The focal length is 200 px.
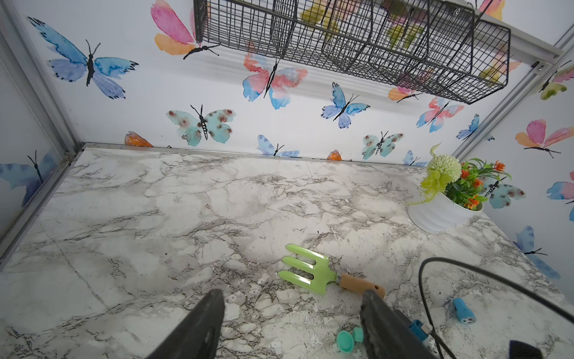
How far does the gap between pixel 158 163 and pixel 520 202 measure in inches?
41.46

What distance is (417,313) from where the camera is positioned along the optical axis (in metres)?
0.38

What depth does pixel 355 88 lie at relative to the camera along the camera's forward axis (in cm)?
52.1

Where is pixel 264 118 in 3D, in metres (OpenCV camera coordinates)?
(-0.064, -0.154, 0.518)

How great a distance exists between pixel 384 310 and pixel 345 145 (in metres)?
0.61

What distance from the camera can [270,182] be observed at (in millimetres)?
500

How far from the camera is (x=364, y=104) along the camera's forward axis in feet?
1.83

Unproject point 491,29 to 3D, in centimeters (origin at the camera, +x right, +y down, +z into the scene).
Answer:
(44.3, -31.7, 44.2)

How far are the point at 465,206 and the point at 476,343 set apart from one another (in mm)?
249

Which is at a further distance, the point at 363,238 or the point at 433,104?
the point at 433,104

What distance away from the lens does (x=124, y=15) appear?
1.113 feet

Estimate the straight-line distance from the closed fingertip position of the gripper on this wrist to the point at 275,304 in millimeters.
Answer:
268

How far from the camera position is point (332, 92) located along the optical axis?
51.5cm

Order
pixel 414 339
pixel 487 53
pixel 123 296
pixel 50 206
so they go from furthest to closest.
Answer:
pixel 487 53
pixel 50 206
pixel 123 296
pixel 414 339

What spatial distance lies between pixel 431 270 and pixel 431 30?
496 millimetres

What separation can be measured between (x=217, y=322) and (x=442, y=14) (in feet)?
2.00

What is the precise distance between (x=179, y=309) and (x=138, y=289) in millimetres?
67

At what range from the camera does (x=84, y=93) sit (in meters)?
0.40

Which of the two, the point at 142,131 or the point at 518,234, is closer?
the point at 142,131

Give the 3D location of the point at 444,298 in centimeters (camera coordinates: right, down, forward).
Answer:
(31.6, 22.1, 41.2)

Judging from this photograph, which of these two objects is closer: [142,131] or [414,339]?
[414,339]

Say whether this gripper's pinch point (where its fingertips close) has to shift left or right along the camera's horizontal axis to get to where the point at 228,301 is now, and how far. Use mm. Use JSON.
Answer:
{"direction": "left", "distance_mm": 95}

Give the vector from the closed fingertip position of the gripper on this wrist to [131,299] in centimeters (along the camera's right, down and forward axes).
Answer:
(-22.3, 10.3, 18.8)

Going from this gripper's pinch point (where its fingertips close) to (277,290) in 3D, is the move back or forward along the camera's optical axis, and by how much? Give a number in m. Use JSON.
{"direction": "forward", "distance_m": 0.245}

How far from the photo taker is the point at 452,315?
393 millimetres

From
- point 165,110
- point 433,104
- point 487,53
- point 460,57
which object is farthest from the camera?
point 433,104

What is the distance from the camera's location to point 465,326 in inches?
15.10
